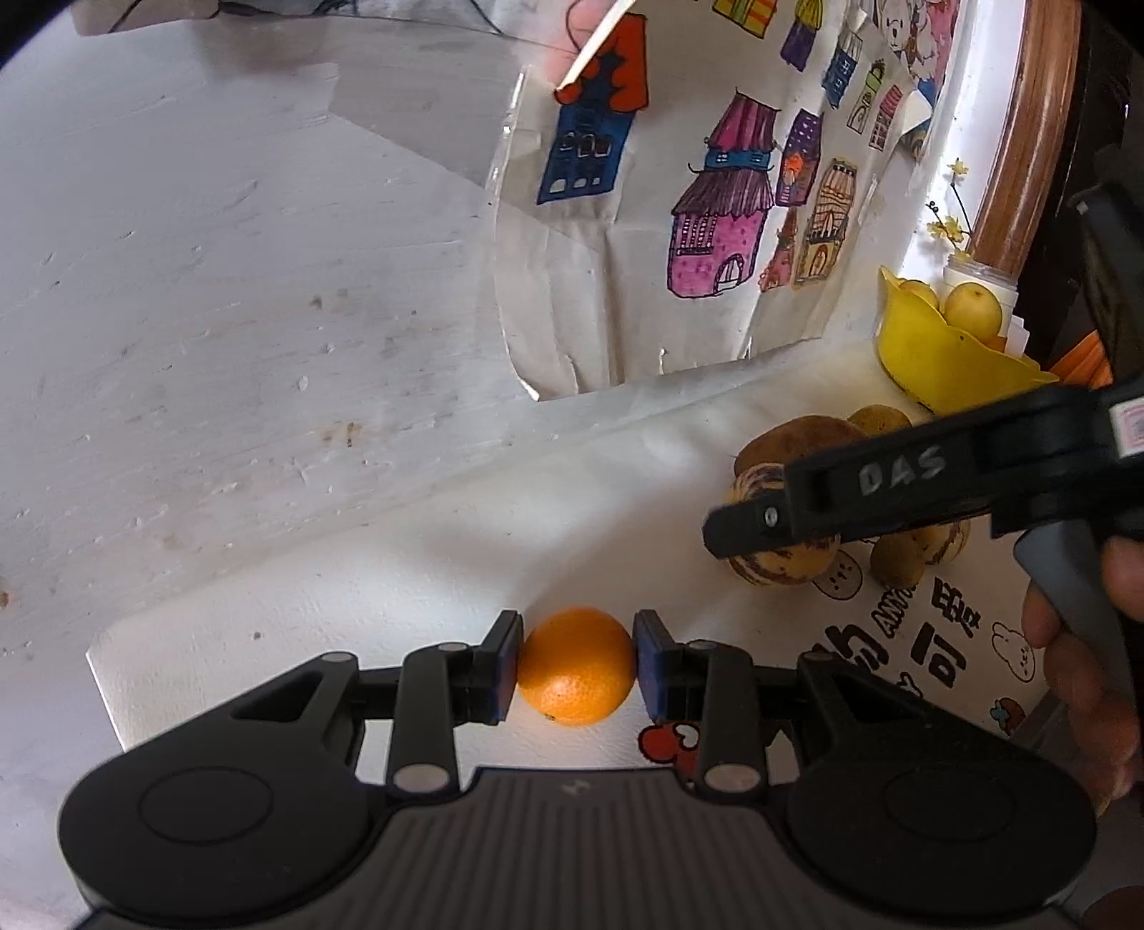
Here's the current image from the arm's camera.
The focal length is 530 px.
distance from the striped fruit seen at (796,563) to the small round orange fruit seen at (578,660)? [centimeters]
9.8 cm.
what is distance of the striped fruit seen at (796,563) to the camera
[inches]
7.2 in.
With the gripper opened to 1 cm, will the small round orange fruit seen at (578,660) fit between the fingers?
No.
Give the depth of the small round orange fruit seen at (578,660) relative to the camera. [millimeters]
132 mm.
